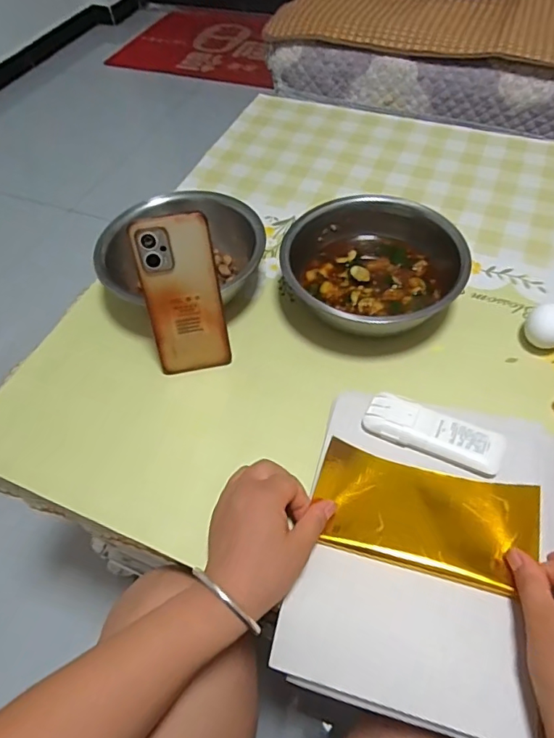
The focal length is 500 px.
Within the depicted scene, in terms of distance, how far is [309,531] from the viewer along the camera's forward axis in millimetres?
400

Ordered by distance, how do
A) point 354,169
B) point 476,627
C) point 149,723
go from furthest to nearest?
point 354,169
point 476,627
point 149,723

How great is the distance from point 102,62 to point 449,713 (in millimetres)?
2783

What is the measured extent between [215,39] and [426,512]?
8.733ft

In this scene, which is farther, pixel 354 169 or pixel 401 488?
pixel 354 169

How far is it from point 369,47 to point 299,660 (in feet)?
4.246

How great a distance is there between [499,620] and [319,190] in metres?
0.592

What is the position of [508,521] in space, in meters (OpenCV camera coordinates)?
(0.191, 0.126, 0.411)

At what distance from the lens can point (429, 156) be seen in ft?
2.516

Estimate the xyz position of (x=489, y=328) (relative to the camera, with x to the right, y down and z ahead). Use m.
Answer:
(0.239, -0.046, 0.565)

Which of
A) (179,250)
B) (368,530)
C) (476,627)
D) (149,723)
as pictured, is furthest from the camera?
(179,250)

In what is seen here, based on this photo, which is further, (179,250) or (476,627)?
(179,250)

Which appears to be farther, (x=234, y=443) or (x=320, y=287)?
(x=320, y=287)

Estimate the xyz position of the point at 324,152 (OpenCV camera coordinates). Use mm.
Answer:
(76, -345, 797)

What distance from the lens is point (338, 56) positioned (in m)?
1.220

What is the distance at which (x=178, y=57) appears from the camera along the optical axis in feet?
7.571

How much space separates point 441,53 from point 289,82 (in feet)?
1.248

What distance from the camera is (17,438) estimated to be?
50.2cm

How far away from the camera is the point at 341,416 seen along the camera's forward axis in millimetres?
490

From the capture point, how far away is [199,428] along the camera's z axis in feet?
1.757

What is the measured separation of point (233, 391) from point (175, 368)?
0.068m

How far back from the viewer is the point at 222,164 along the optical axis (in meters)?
0.785

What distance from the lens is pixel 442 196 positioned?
0.708 meters
